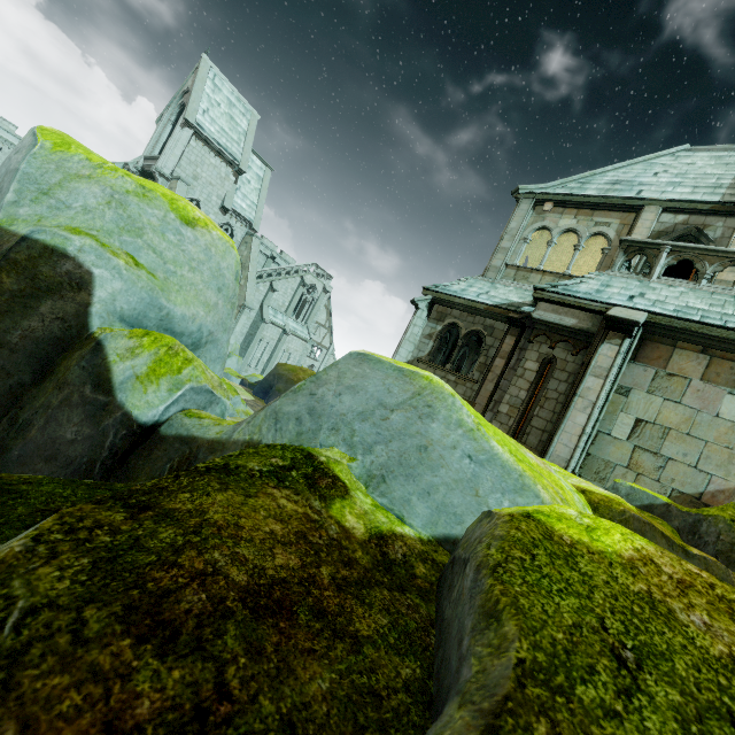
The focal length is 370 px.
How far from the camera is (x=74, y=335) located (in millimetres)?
3002

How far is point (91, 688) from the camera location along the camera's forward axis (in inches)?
24.1

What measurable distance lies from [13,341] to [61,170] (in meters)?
1.55

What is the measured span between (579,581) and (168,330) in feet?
12.7

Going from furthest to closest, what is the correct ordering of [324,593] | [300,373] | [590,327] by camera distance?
[300,373], [590,327], [324,593]

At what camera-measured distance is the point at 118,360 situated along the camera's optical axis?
9.41ft

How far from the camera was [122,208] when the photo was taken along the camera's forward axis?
3.33 meters

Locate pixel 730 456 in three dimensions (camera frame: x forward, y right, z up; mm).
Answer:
(7641, 7557, -1850)

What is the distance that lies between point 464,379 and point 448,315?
9.12ft

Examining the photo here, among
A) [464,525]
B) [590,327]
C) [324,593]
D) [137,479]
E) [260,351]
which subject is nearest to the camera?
[324,593]

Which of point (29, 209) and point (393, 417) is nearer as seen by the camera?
point (393, 417)

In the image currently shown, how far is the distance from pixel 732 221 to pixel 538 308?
7.19m

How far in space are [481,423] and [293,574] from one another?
169 cm

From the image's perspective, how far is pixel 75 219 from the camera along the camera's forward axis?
307 centimetres

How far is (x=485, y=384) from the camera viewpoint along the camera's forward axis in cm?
1274

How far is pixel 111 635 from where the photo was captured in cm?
70

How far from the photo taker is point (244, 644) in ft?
2.54

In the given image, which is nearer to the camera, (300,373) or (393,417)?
(393,417)

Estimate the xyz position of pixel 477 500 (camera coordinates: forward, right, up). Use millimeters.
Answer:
(2088, 623, -754)

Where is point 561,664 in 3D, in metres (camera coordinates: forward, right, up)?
(0.71, 0.37, -0.57)

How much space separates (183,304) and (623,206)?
1549cm

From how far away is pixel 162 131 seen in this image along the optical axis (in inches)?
1113

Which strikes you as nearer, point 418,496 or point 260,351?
point 418,496
